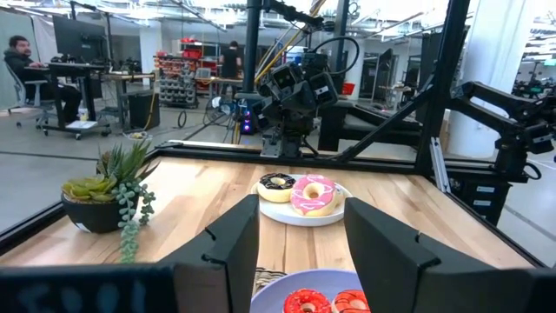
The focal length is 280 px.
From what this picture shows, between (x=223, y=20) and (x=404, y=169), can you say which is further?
(x=223, y=20)

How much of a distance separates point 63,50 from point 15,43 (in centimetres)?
83.9

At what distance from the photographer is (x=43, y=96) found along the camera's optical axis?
3.727 meters

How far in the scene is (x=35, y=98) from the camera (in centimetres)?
369.9

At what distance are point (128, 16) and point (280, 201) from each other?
198.45 inches

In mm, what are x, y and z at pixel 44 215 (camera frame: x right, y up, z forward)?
(-355, -82, 419)

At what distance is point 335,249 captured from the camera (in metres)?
0.411

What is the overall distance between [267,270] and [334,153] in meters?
0.575

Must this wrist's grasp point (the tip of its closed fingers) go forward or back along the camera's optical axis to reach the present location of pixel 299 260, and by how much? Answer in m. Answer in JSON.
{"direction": "forward", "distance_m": 0.271}

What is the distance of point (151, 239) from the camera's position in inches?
16.06

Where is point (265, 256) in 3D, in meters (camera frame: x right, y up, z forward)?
(-0.021, -0.132, 0.385)

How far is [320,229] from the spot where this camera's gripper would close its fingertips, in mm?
365

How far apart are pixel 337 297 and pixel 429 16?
4.691 m

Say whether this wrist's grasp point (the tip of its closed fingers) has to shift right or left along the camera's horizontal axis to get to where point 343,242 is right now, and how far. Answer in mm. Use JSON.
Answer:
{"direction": "right", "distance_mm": 86}

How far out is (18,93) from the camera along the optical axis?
366.8 centimetres

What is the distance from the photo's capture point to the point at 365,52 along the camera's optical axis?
4.101 metres

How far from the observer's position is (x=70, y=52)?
3518 mm

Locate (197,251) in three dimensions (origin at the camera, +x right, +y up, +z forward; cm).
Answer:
(-1.9, -2.1, 6.3)

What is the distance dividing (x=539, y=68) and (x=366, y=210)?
4.956 meters

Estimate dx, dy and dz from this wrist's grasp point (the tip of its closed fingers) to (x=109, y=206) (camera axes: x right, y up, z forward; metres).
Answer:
(-0.250, -0.045, 0.282)

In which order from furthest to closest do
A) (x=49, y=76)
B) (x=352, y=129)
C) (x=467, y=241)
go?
1. (x=49, y=76)
2. (x=352, y=129)
3. (x=467, y=241)

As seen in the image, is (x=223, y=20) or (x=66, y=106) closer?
(x=66, y=106)

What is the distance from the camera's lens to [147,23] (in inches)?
174.25

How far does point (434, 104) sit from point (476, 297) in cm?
78.7

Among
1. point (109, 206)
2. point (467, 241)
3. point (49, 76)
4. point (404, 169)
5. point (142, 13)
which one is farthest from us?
point (142, 13)

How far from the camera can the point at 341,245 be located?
41.8cm

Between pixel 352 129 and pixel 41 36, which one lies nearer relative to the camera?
pixel 352 129
